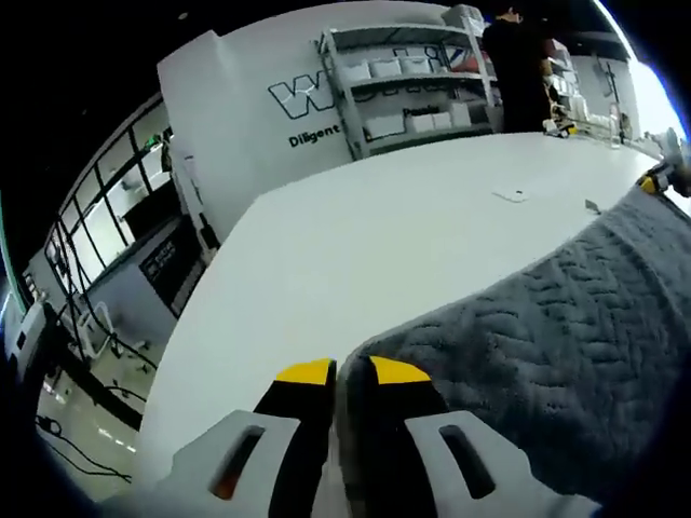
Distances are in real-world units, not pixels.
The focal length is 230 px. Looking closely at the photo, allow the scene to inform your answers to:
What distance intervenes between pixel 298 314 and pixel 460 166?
0.427 metres

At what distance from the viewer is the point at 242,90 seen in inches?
64.37

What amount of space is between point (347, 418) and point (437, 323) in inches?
2.99

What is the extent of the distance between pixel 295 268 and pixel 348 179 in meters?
0.345

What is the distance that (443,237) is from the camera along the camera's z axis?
0.714 ft

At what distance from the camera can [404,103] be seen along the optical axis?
2088 millimetres

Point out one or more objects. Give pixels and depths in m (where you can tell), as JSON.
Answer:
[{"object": "white table", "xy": [356, 237], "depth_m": 0.266}, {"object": "grey towel", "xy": [560, 324]}]

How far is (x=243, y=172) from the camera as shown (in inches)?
79.06

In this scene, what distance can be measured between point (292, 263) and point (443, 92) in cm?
295.7

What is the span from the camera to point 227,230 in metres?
2.173

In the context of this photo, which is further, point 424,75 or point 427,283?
point 424,75

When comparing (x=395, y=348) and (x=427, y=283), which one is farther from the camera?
(x=427, y=283)

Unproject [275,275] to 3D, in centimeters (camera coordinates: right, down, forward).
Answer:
(-8.2, 1.8, 24.7)

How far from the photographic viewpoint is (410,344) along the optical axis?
12.2 centimetres

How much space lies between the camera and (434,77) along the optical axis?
1449 millimetres

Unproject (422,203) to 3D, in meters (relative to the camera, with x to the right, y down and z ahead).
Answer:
(0.101, -0.077, 0.299)

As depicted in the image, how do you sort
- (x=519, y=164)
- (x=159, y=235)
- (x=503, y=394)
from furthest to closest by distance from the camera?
(x=159, y=235)
(x=519, y=164)
(x=503, y=394)

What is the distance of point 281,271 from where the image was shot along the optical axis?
25.2 cm
